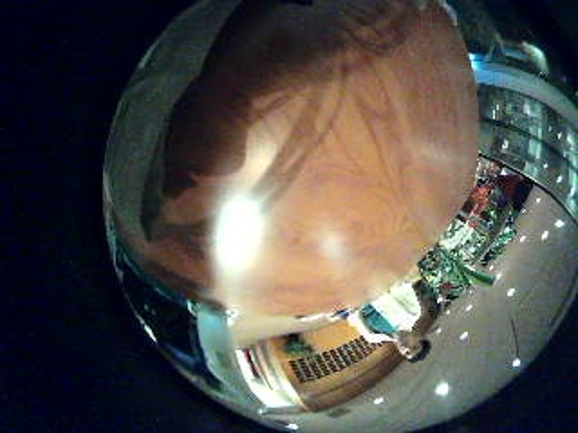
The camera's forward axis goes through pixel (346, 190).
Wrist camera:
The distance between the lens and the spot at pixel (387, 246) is 8.7 inches.
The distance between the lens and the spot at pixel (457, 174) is 9.8 inches.
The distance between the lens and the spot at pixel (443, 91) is 4.8 inches.
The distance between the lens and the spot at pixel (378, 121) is 4.1 inches.
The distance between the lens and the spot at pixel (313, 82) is 2.7 inches.
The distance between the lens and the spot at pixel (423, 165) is 6.4 inches.
